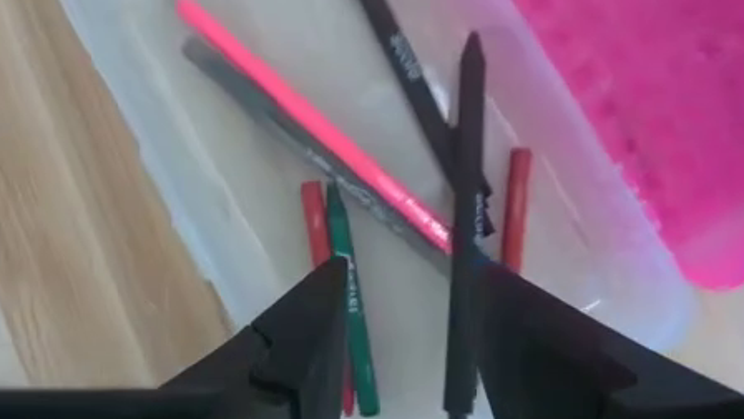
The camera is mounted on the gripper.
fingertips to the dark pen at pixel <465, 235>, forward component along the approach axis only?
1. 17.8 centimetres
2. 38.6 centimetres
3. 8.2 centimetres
3
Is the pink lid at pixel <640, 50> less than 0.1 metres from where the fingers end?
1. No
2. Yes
1
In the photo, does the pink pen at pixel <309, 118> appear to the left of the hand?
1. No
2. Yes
2
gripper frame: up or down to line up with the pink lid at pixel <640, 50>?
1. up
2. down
1
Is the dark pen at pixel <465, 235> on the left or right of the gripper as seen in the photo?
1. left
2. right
2
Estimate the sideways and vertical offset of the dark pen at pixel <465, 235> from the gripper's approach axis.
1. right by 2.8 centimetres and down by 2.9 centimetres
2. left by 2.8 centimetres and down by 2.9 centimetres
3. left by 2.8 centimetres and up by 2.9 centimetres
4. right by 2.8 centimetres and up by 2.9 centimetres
1
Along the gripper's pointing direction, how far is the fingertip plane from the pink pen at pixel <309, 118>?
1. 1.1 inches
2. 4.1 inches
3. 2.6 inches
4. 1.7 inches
2
